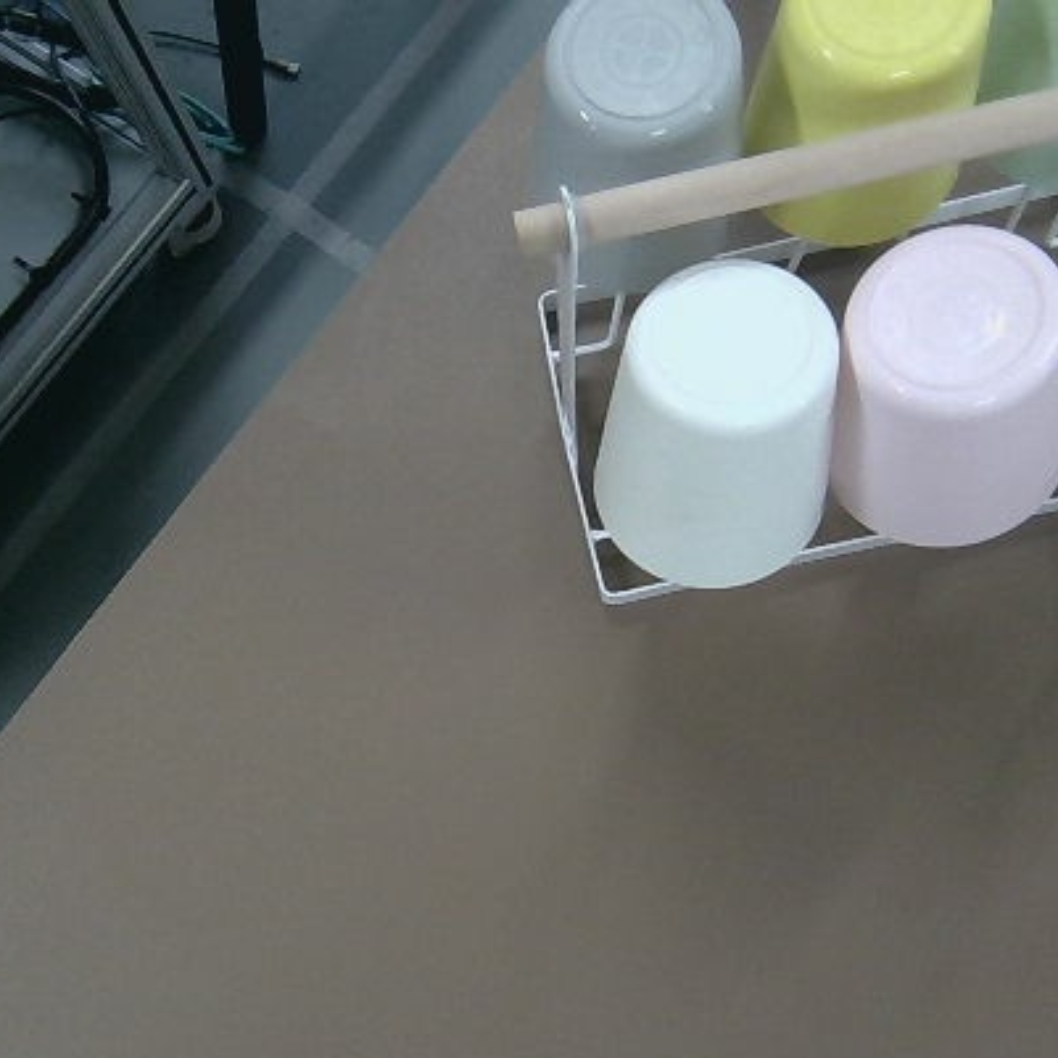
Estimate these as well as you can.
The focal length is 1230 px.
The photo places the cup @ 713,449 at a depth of 0.334 m.
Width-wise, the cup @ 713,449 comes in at 0.062 m.
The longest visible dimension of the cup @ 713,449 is 0.100 m.
